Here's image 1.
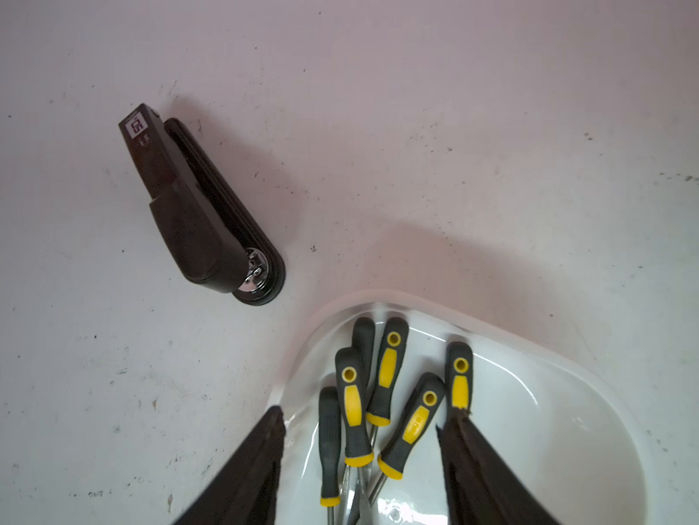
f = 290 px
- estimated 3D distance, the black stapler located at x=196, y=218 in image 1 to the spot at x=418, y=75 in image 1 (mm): 180
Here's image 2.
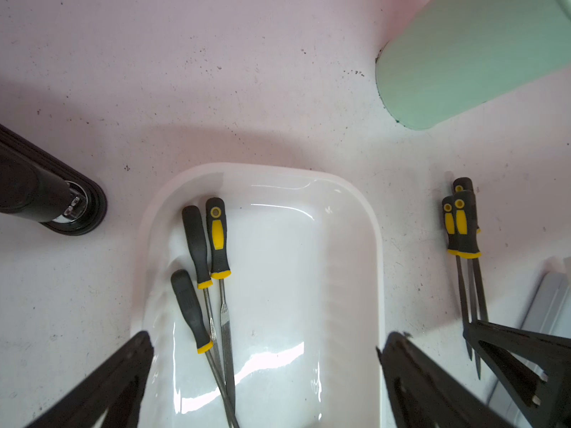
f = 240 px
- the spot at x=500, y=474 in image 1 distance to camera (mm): 64
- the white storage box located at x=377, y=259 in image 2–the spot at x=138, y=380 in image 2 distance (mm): 160
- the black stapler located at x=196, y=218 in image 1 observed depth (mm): 165
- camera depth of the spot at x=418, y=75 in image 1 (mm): 214
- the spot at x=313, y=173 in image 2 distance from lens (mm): 168
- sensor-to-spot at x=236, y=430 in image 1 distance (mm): 211
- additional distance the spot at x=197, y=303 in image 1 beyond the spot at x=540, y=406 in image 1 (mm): 53
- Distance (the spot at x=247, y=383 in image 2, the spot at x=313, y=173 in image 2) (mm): 175
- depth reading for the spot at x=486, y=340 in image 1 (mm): 180
